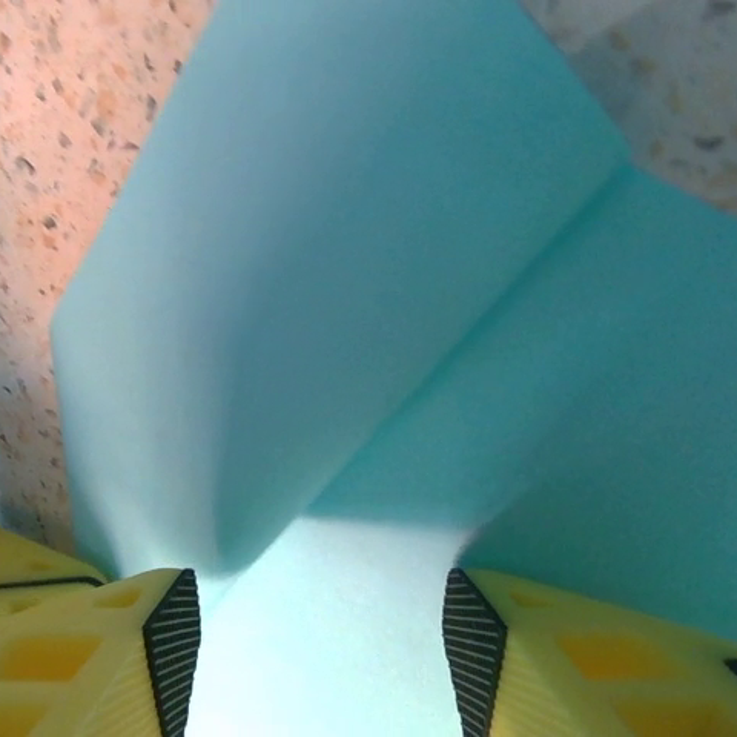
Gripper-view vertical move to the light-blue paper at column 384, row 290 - up
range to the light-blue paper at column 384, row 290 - 3.3 inches
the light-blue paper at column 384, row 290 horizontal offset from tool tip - right 0.3 inches
